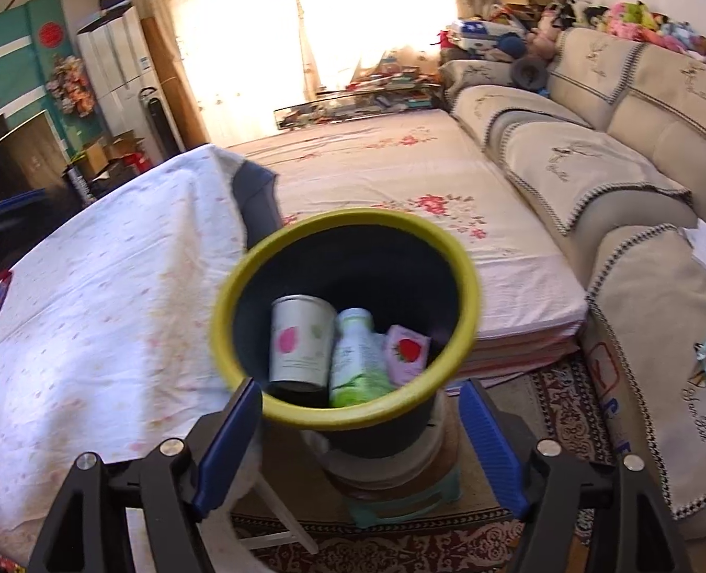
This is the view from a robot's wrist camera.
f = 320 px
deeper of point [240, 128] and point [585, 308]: point [240, 128]
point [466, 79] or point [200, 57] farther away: point [200, 57]
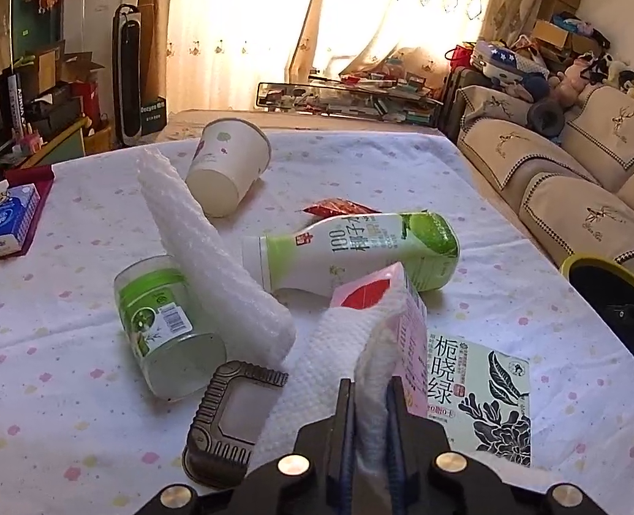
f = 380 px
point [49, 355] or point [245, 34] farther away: point [245, 34]
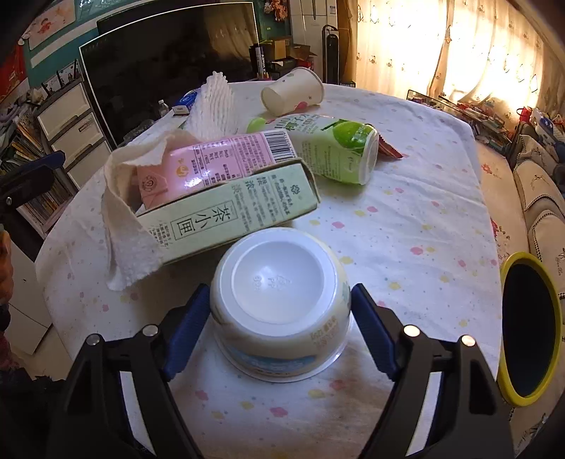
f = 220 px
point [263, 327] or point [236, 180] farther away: point [236, 180]
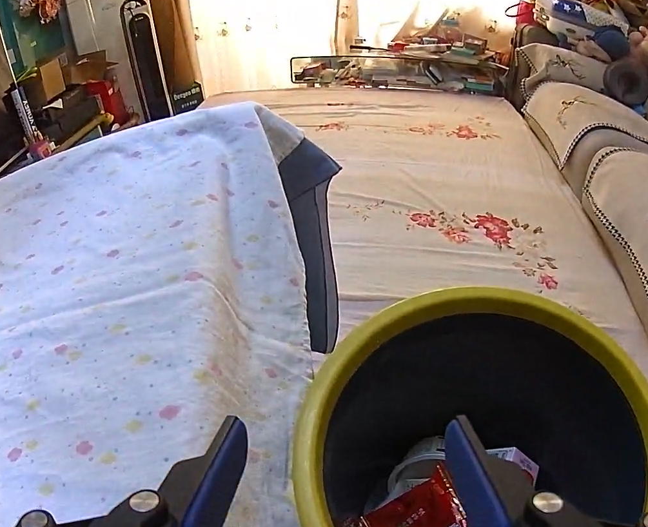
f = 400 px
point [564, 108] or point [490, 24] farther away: point [490, 24]
